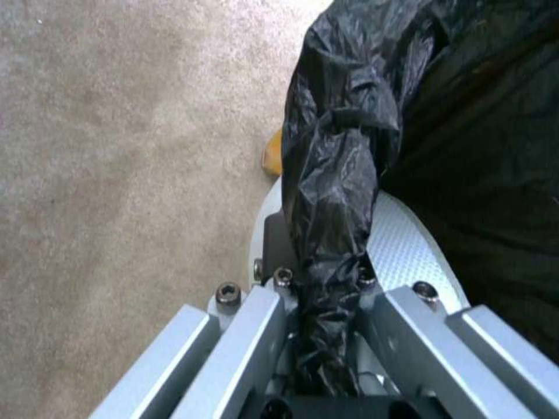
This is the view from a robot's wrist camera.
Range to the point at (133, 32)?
470 mm.

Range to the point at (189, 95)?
486 mm.

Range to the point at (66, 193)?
381 mm.

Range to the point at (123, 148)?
423 mm.

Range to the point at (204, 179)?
462 mm.

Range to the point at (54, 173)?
380 mm.

